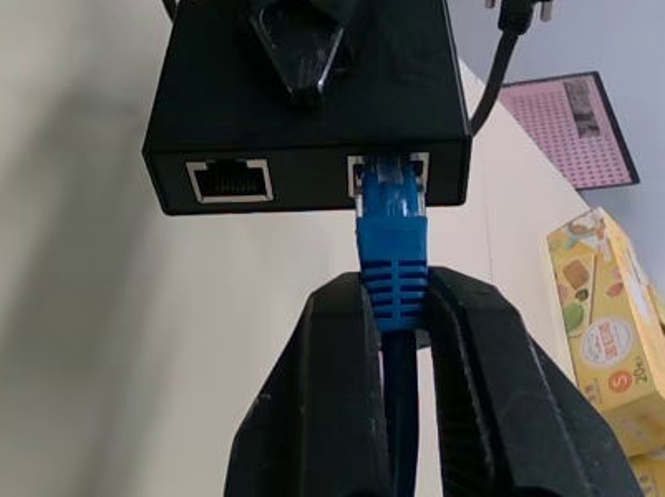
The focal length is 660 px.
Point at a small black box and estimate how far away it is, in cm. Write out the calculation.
Position in the image: (229, 148)
Opposite edges: (154, 106), (461, 94)
Span in the image = √((461 − 154)² + (106 − 94)²) = 307 px
Physical span ≈ 5.7 cm
Depth = focal length × physical span ÷ span in the image = 660 × 5.7 ÷ 307 = 12.3 cm
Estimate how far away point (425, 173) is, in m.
0.117
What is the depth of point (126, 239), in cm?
24.3
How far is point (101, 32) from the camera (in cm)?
28.8
